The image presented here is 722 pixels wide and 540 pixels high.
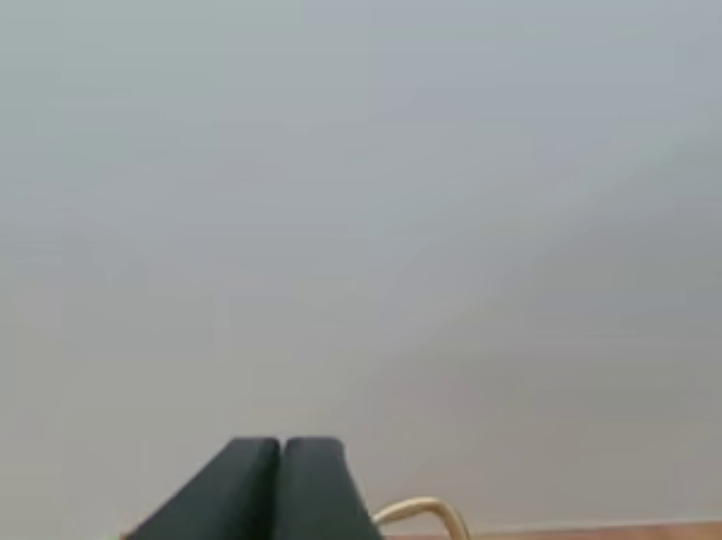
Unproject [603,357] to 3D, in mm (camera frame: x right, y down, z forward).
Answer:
(140, 50, 533)

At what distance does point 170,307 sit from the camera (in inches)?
20.40

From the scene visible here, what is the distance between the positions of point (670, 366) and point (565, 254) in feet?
0.317

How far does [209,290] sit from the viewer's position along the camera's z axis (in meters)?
0.515

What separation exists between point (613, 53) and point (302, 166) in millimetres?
171

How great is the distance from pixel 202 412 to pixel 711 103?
1.079 feet

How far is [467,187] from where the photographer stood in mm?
495

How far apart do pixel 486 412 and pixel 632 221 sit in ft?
0.456

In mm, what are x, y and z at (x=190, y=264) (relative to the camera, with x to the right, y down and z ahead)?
(-93, -4, 509)

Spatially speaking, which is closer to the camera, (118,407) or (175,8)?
(175,8)

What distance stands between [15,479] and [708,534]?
416mm

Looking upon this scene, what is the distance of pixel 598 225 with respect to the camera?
504 mm

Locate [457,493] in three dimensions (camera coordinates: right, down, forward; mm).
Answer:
(59, 135, 563)

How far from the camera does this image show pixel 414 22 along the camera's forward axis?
0.463m

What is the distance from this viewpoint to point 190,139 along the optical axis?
0.484 meters

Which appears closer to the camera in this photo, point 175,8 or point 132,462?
point 175,8

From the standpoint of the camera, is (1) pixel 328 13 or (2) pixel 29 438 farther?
(2) pixel 29 438

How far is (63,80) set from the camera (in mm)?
472

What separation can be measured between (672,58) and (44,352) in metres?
0.376

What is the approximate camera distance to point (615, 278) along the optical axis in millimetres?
516

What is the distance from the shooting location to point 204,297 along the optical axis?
0.516 metres
